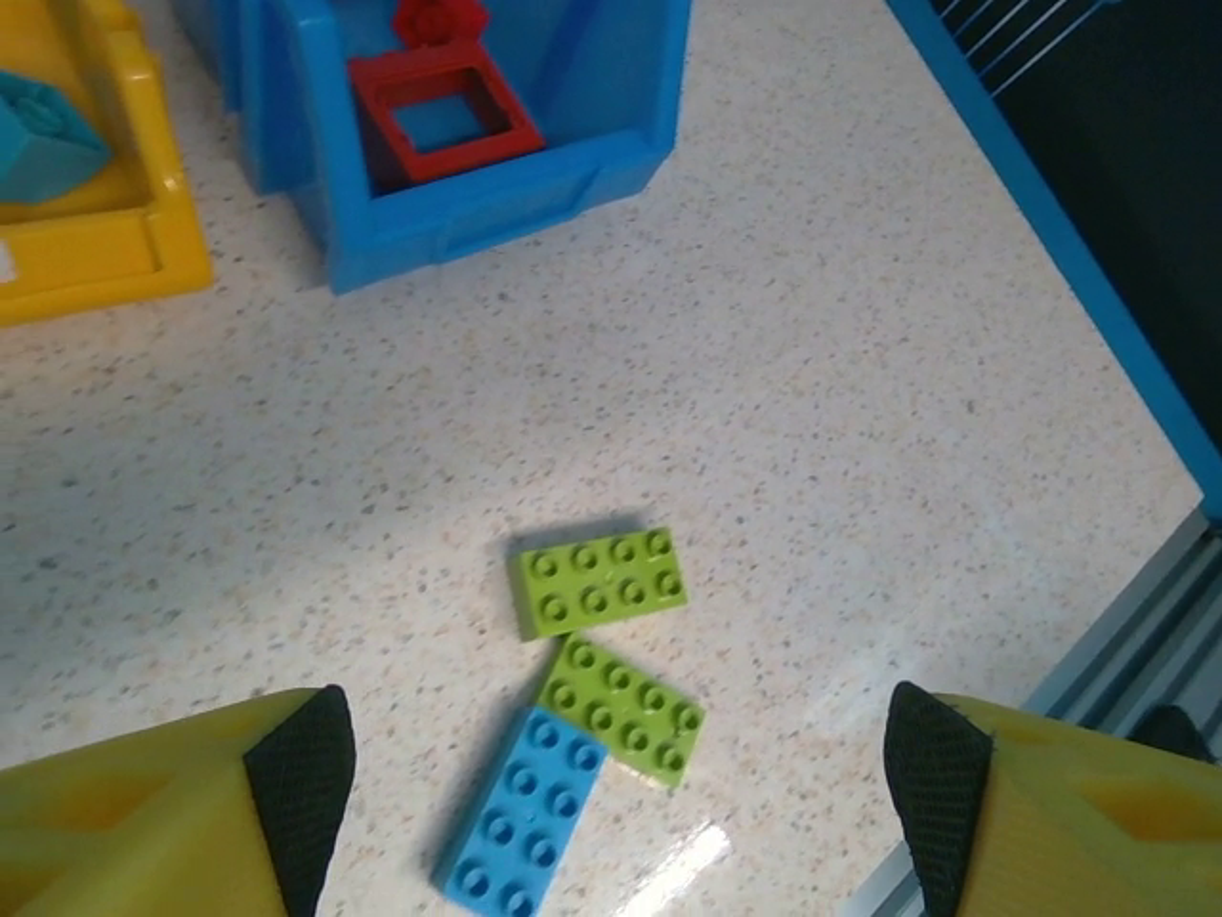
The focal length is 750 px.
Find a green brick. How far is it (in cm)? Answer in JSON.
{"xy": [587, 583], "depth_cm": 27.6}
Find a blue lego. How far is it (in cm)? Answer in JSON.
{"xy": [499, 864], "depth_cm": 23.4}
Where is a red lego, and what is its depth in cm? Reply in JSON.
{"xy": [392, 81], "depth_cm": 29.9}
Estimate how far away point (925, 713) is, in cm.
8.3
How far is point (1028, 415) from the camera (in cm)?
44.2
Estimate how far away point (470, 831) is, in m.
0.236
